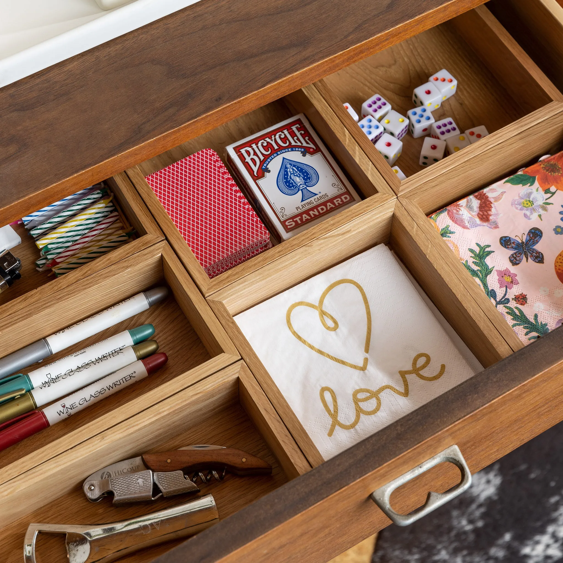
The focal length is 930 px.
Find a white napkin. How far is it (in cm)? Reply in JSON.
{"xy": [353, 349], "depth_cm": 69.3}
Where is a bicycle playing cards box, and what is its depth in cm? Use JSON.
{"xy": [290, 177], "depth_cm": 73.4}
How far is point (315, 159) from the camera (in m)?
0.742
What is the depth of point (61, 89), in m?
0.549
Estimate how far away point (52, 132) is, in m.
0.539
